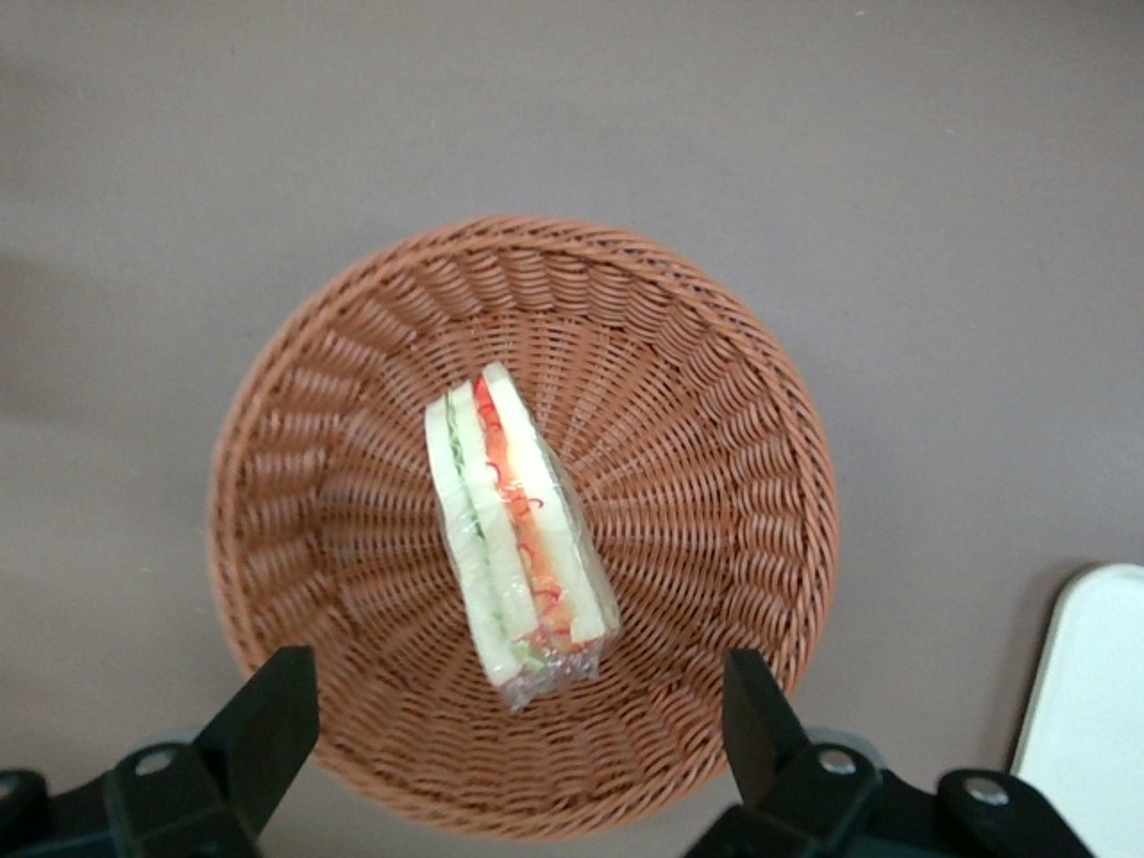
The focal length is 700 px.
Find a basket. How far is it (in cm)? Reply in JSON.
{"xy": [342, 376], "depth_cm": 34.5}
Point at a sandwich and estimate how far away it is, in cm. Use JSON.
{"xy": [515, 538], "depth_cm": 26.9}
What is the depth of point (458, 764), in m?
0.345
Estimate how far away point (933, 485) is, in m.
0.378
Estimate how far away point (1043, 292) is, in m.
0.374
